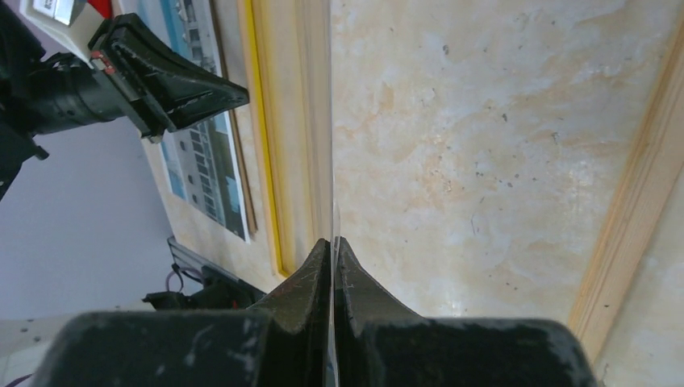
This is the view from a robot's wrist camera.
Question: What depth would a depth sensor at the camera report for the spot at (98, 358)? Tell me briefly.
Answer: Roughly 30 mm.

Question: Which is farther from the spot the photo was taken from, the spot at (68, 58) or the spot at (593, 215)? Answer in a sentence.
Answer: It's the spot at (68, 58).

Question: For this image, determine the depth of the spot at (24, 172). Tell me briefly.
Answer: Roughly 657 mm from the viewpoint.

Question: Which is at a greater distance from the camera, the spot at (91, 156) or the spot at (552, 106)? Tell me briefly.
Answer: Probably the spot at (91, 156).

